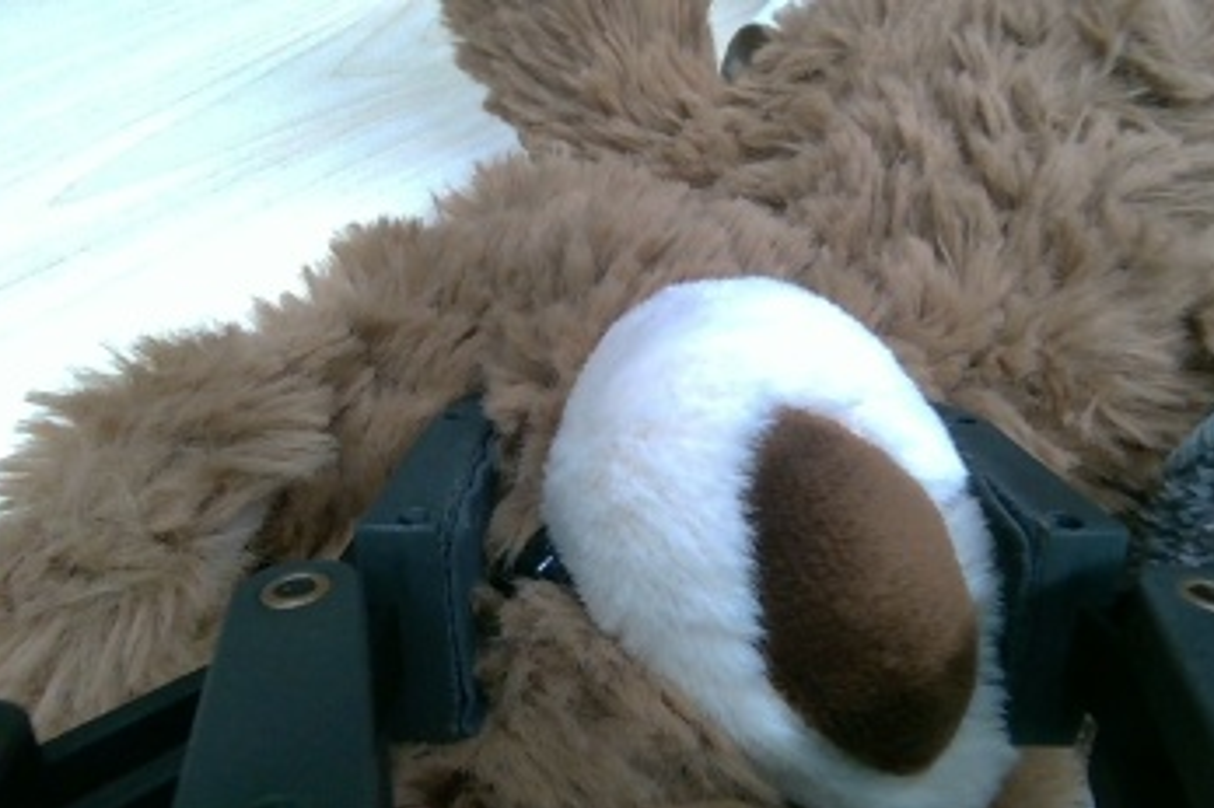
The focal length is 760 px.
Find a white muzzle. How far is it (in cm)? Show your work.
Position in the image: (683, 473)
Opposite edges: (595, 351), (1010, 727)
Apparent size = √((1010 − 595)² + (727 − 351)²) = 560 px
Physical size ≈ 6.2 cm
Depth = focal length × physical size ÷ apparent size = 760 × 6.2 ÷ 560 = 8.4 cm
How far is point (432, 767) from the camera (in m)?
0.09
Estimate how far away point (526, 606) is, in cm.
8.7
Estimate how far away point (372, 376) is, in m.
0.12
